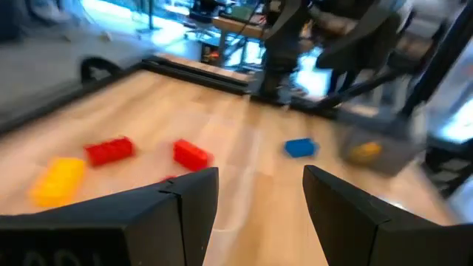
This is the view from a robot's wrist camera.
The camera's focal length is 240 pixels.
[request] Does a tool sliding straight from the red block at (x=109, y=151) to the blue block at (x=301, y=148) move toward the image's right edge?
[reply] yes
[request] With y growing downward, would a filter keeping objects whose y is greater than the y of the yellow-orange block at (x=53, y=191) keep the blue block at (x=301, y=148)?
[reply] no
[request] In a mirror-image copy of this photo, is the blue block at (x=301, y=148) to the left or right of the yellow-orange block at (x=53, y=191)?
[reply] left
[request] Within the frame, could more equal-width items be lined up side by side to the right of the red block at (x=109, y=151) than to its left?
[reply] yes
